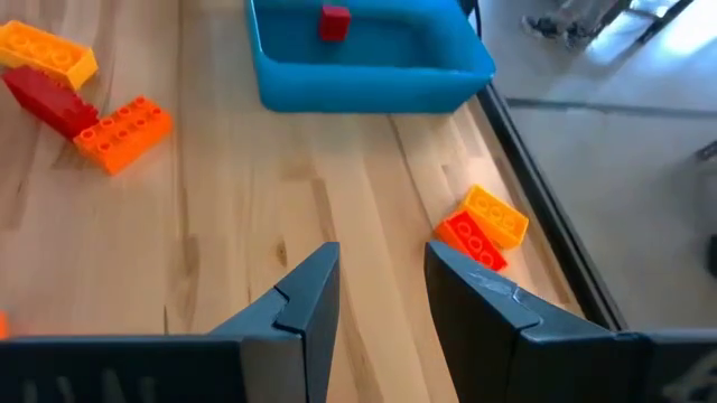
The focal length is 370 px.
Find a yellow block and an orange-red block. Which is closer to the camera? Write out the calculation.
Yellow block: at (501, 222), depth ≈ 35.1 cm
Orange-red block: at (113, 143), depth ≈ 27.3 cm
Compare the depths: 27.3 < 35.1
Closer to the camera: orange-red block
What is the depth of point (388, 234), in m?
0.33
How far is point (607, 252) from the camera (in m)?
1.64
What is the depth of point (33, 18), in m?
0.33
